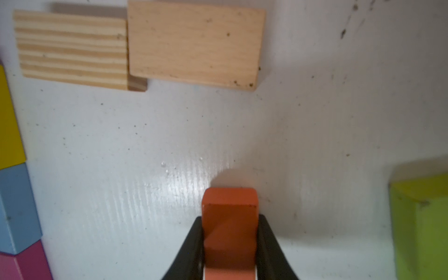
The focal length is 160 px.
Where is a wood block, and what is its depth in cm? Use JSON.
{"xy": [195, 44], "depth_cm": 7.2}
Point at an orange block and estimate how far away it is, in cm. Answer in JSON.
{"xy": [229, 204], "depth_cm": 8.1}
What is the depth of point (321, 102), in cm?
8.2
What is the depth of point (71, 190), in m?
0.109
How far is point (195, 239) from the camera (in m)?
0.075
